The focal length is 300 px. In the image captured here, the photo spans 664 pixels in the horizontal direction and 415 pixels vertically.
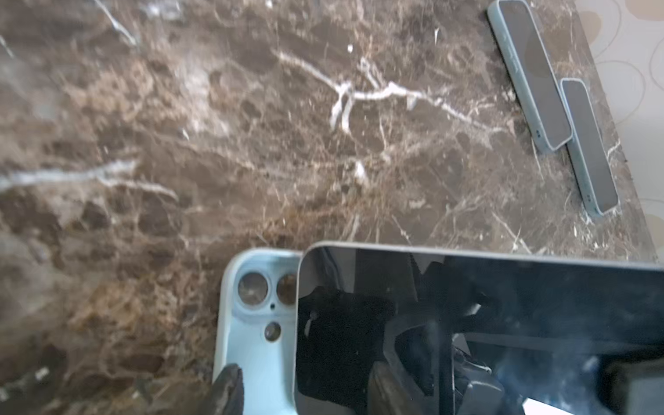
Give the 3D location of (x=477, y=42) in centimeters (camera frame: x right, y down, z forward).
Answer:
(13.2, -14.1, 28.9)

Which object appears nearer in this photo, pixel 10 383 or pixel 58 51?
pixel 10 383

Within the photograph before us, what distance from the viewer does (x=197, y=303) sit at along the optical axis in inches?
4.34

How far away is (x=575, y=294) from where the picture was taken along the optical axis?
0.104 metres

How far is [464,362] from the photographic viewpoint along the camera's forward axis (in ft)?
0.350

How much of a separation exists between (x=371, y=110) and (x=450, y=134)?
0.079 meters

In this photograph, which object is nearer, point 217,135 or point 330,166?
point 217,135

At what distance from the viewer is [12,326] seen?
0.079 meters

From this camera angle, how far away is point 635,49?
51.1 cm

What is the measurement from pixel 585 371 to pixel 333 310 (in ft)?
0.272

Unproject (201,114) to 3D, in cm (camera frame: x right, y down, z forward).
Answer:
(-5.8, -3.8, 12.6)

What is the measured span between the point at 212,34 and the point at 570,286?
0.171 meters

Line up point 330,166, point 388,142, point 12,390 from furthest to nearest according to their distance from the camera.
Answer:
point 388,142 → point 330,166 → point 12,390

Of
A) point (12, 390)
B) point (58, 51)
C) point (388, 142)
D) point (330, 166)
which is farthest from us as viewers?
point (388, 142)

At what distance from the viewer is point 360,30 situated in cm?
19.7

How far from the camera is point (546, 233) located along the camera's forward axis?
0.953 feet

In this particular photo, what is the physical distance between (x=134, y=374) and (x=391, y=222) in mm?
140

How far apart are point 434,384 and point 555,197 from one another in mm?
287

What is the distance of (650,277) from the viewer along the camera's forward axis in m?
0.103

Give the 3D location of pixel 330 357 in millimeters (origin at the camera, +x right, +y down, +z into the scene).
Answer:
(-1, 54, 113)

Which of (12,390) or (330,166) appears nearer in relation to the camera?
(12,390)

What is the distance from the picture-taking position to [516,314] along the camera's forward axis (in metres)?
0.106
